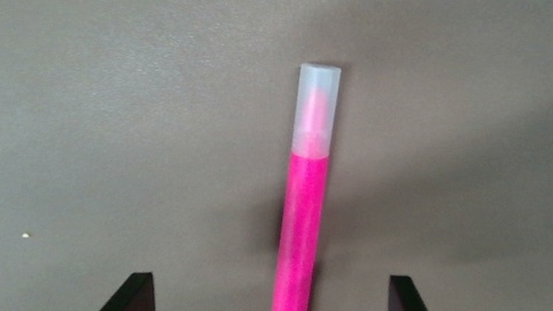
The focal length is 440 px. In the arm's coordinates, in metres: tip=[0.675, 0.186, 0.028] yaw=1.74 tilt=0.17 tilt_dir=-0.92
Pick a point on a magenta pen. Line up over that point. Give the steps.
Magenta pen: pixel (304, 230)
Going straight down, the gripper lands at: (285, 263)
Offset right in the image ~ 0.008 m
Offset up in the image ~ 0.015 m
Image right, in the arm's axes = (cos(yaw), sin(yaw)) = (cos(1.74), sin(1.74)) = (-0.168, 0.986)
Image up, in the arm's axes = (-sin(yaw), cos(yaw)) = (-0.986, -0.168)
Move = offset right * image right + offset up * image up = 0.008 * (-0.168, 0.986) + 0.015 * (-0.986, -0.168) = (-0.016, 0.005) m
Goal = tip + move = (0.675, 0.186) + (-0.016, 0.005) = (0.659, 0.191) m
Length of the move = sqrt((-0.016)**2 + 0.005**2) = 0.017 m
Already lined up (within 0.02 m)? 0.017 < 0.02, so yes
